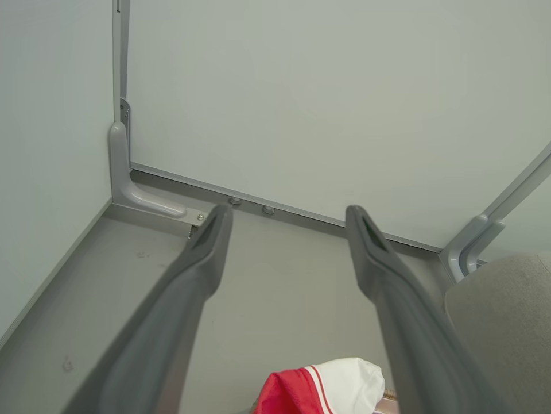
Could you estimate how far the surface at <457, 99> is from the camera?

0.569 metres

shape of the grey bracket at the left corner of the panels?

Rounded L-shape

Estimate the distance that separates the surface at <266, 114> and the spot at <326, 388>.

0.506 metres

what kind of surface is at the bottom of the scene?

It's a plain grey floor with a few faint marks, enclosed by pale panels.

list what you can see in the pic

Two grey gripper fingers, pale panels with grey brackets, a red and white item, and a rounded grey-beige object at the right edge.

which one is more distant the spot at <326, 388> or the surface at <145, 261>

The surface at <145, 261>

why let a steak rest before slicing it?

Resting helps the meat hold onto its juices when it's cut.

